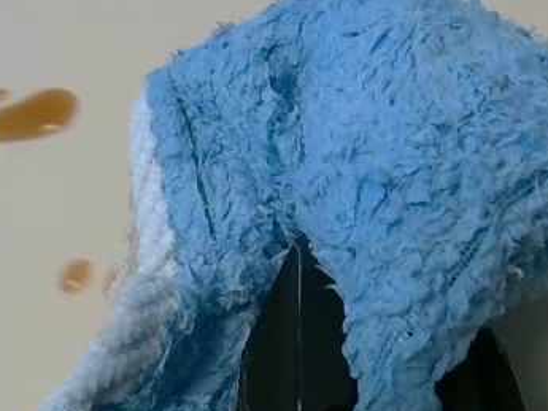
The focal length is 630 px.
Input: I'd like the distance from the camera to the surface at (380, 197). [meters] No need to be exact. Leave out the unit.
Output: 0.09
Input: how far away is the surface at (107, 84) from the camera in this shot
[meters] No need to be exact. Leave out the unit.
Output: 0.20
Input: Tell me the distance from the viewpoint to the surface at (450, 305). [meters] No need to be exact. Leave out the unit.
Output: 0.08
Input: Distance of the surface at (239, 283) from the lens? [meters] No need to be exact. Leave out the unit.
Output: 0.10
